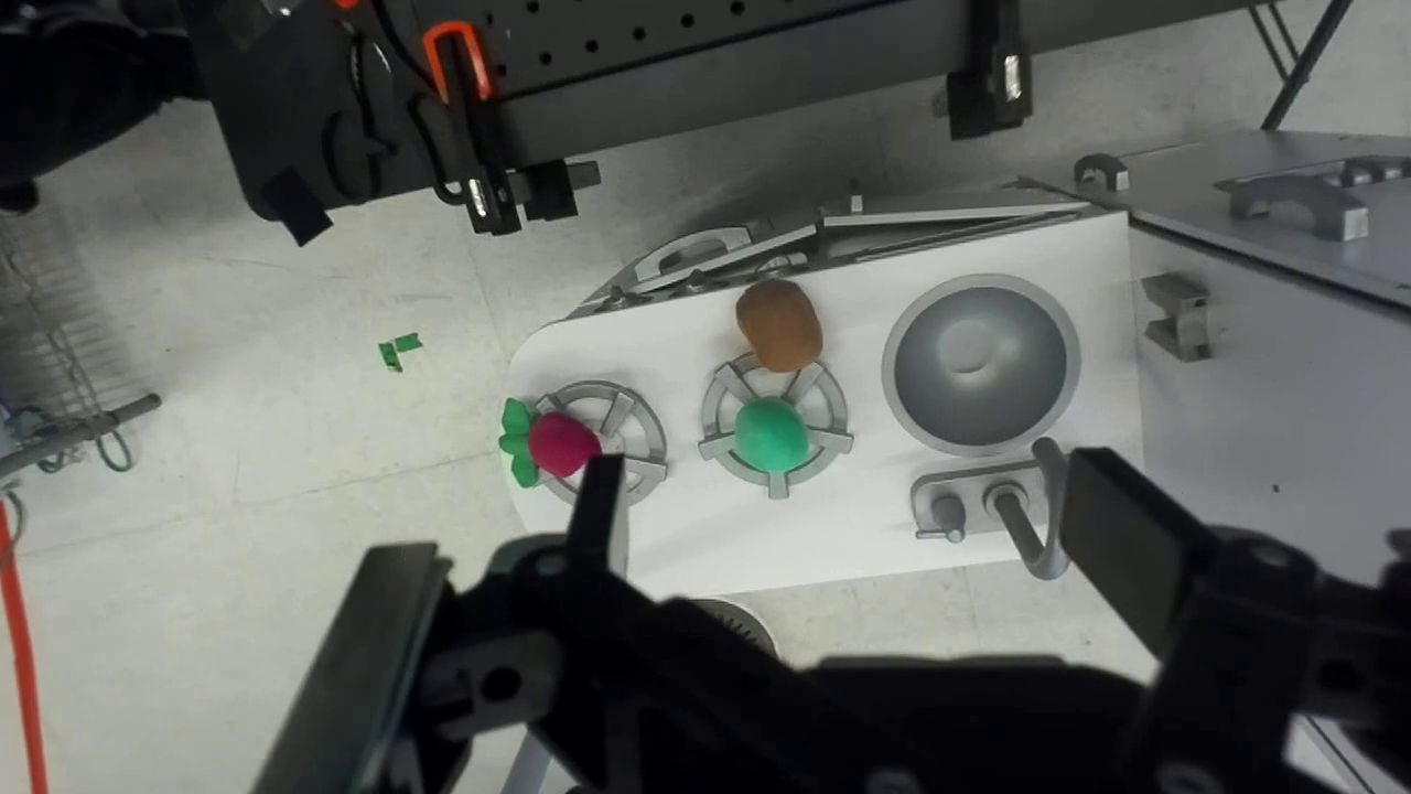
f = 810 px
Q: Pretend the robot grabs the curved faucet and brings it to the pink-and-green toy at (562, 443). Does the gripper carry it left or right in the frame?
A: left
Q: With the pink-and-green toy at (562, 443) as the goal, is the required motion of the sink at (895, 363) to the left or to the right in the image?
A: left
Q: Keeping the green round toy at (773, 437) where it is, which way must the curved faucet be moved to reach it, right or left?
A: left
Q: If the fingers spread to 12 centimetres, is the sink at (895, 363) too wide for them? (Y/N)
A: Y
